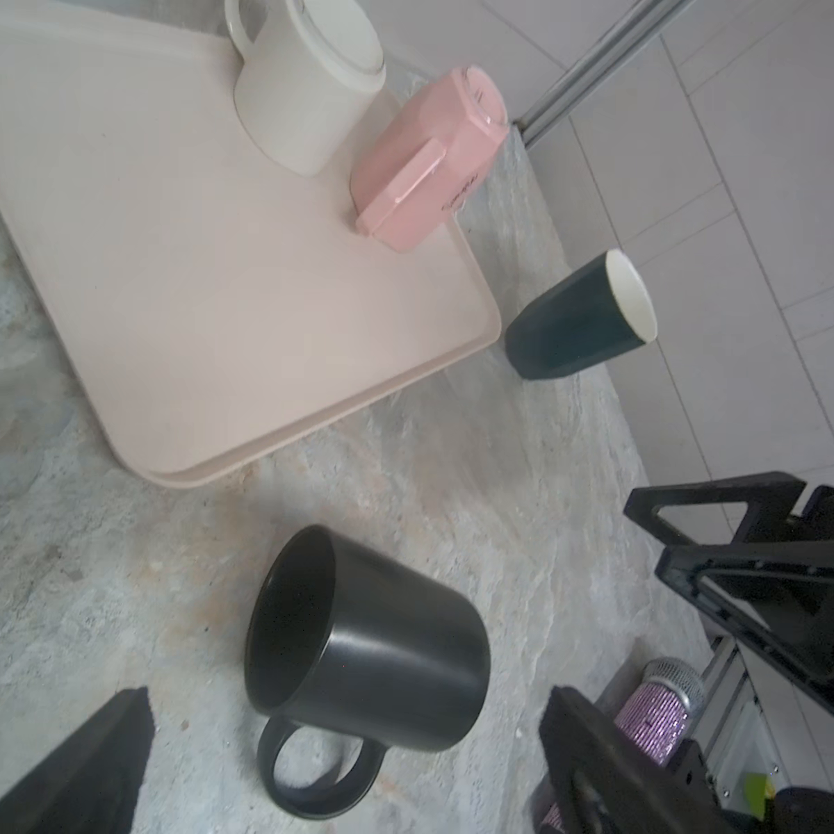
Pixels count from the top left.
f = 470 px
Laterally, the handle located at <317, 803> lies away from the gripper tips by 1.6 centimetres to the left.
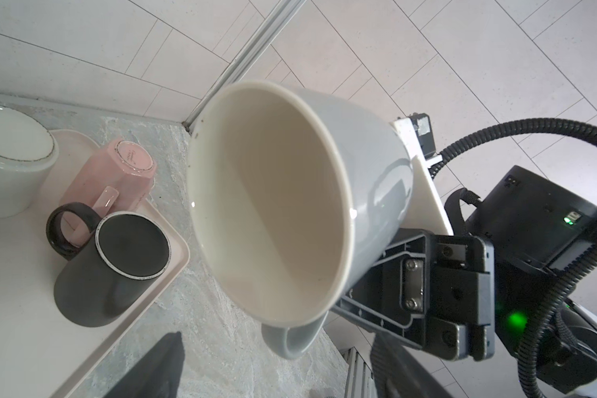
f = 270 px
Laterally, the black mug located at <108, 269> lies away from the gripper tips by 15.8 centimetres to the left.
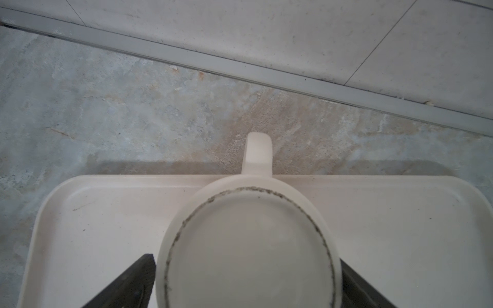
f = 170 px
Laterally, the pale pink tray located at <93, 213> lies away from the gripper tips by 13.8 centimetres to the left.
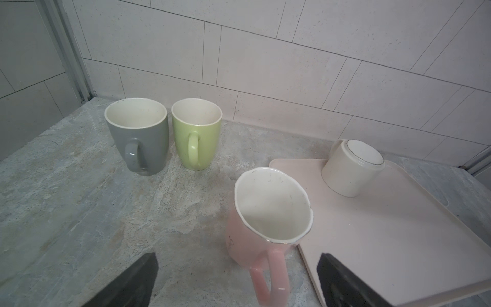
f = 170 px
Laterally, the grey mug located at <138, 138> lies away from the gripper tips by 13.4 centimetres to the left.
